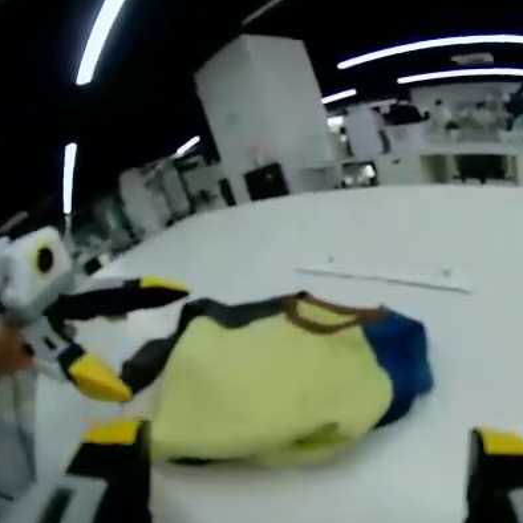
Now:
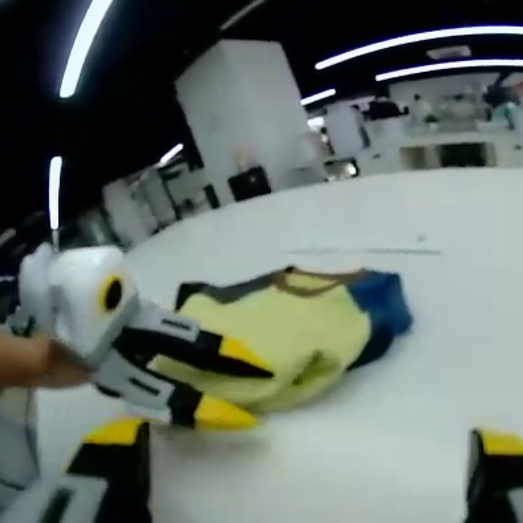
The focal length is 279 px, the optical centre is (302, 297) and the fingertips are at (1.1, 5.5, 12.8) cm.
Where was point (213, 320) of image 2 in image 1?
[215, 350]
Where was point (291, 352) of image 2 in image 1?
[301, 404]
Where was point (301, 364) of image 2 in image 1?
[313, 421]
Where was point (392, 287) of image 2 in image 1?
[415, 338]
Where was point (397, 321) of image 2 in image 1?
[419, 381]
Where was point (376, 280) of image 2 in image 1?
[397, 326]
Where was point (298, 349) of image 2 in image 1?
[308, 402]
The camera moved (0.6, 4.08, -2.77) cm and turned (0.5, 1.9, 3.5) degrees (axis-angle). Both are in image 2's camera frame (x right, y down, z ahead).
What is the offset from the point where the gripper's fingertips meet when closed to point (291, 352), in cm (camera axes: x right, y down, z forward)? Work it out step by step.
In image 1: (301, 404)
Lens distortion: too large to triangulate
Estimated depth ≈ 25.4 cm
Right of the camera = (x − centre x) × depth ÷ focal length = (291 − 302) × 25.4 ÷ 279 = -1.0 cm
Down from the camera = (y − centre y) × depth ÷ focal length = (352 − 297) × 25.4 ÷ 279 = 5.0 cm
Offset = (right, down, depth) − fingertips = (-1.0, 5.0, 25.4) − (1.1, 5.5, 12.8) = (-2.1, -0.5, 12.6) cm
Between the fingers? no
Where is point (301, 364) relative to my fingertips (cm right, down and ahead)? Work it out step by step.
In image 1: (313, 421)
Lens distortion: too large to triangulate
Estimated depth ≈ 22.1 cm
Right of the camera = (x − centre x) × depth ÷ focal length = (301 − 302) × 22.1 ÷ 279 = -0.1 cm
Down from the camera = (y − centre y) × depth ÷ focal length = (364 − 297) × 22.1 ÷ 279 = 5.3 cm
Offset = (right, down, depth) − fingertips = (-0.1, 5.3, 22.1) − (1.1, 5.5, 12.8) = (-1.2, -0.2, 9.3) cm
Between the fingers? no
